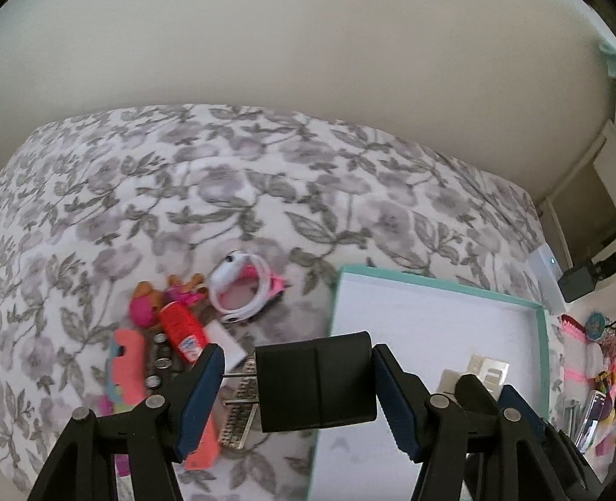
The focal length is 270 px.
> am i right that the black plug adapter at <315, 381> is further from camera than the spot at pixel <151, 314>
No.
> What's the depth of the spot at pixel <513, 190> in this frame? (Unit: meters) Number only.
0.41
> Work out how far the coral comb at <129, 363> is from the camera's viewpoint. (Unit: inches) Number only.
7
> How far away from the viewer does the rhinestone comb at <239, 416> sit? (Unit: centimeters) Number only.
18
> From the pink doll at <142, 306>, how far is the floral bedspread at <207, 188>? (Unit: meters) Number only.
0.16
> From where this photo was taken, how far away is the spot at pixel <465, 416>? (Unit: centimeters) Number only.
6
